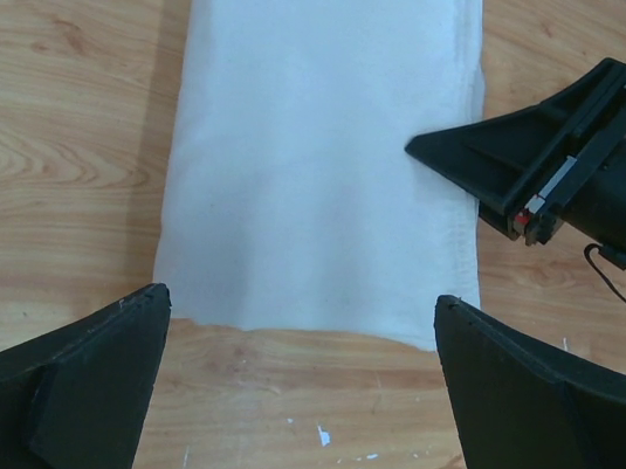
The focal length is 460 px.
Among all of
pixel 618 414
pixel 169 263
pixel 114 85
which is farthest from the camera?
pixel 114 85

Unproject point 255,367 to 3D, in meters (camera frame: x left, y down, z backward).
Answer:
(0.037, 0.086, -0.293)

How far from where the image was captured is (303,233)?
26.5 centimetres

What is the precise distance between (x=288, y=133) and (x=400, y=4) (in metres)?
0.12

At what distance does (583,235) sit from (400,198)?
264 mm

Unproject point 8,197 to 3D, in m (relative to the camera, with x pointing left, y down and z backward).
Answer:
(0.169, -0.021, -0.248)

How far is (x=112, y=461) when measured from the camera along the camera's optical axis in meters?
0.11

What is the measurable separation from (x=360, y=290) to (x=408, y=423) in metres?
0.13

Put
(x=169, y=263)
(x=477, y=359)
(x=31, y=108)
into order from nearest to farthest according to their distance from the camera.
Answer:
(x=477, y=359) → (x=169, y=263) → (x=31, y=108)

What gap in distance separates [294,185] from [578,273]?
0.32m

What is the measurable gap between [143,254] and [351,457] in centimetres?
19.7

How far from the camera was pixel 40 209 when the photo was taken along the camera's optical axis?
0.25 m

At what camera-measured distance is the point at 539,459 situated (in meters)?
0.08

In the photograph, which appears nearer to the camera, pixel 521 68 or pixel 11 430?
pixel 11 430

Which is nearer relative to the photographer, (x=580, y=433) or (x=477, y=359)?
(x=580, y=433)

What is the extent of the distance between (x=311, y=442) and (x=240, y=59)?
248mm

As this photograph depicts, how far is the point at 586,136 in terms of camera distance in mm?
256

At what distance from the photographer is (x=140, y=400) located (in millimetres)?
124

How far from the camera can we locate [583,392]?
7.2 centimetres

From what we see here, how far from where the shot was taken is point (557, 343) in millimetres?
413

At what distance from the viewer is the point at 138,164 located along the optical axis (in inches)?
11.04

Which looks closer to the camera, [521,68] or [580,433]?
[580,433]

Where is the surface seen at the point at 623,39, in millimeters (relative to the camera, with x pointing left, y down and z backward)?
(-352, -222, -527)
